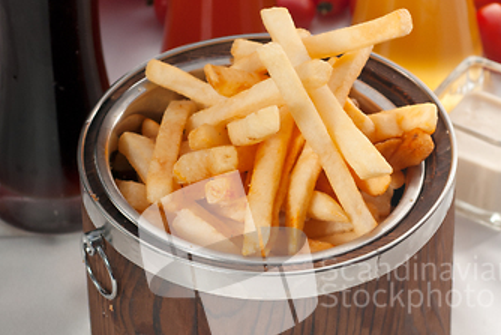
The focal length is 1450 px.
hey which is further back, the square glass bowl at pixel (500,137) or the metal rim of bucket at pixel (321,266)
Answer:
square glass bowl
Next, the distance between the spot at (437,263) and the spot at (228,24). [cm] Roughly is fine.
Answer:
18
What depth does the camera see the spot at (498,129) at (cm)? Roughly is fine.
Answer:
62
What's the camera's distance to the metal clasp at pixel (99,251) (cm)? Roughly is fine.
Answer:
50
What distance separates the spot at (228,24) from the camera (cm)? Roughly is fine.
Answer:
63
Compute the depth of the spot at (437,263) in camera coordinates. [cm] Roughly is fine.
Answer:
51
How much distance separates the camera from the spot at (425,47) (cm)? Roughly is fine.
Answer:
66
